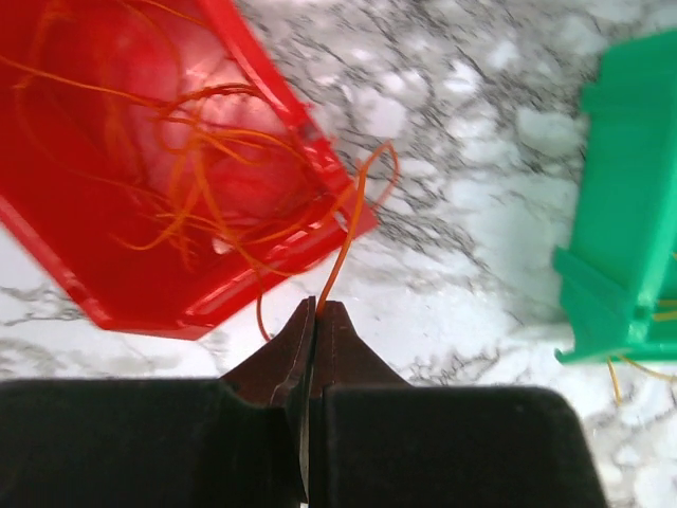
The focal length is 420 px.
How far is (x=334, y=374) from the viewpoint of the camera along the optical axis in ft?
0.265

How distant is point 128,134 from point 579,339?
0.269 meters

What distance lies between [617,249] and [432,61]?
130 mm

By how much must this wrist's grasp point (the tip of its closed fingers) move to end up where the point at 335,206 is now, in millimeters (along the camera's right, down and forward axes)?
(4, -40, 21)

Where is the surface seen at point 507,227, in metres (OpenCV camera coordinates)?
(0.098, -0.019, 0.243)

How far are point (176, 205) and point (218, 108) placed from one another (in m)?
0.058

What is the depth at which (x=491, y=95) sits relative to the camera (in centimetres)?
22.1

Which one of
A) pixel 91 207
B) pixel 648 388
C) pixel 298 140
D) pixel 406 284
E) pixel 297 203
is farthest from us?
pixel 648 388

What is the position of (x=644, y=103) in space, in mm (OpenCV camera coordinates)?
(128, -66, 172)

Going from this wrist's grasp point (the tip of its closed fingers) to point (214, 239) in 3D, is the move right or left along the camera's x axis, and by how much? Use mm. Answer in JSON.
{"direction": "left", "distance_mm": 65}

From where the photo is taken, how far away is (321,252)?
209 mm

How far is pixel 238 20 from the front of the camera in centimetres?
13.7

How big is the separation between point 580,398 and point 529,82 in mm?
211

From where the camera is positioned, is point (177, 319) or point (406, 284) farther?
point (406, 284)

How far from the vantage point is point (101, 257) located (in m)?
0.179

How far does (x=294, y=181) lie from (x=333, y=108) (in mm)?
44

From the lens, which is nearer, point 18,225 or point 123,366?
point 18,225

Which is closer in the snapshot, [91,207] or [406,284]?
[91,207]

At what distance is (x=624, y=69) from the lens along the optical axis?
190 mm

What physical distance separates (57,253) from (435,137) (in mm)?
187

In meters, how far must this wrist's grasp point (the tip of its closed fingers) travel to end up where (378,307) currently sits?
0.112

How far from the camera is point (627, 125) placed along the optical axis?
18.6 cm

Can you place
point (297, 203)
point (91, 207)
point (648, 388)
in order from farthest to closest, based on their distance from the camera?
1. point (648, 388)
2. point (297, 203)
3. point (91, 207)

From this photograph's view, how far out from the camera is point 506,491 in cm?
2.9

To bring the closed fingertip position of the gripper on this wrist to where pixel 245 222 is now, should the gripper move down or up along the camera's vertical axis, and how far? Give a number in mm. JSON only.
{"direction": "up", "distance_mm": 39}

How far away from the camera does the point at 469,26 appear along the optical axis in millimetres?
210

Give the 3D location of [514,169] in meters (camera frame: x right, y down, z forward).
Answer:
(0.098, -0.050, 0.233)
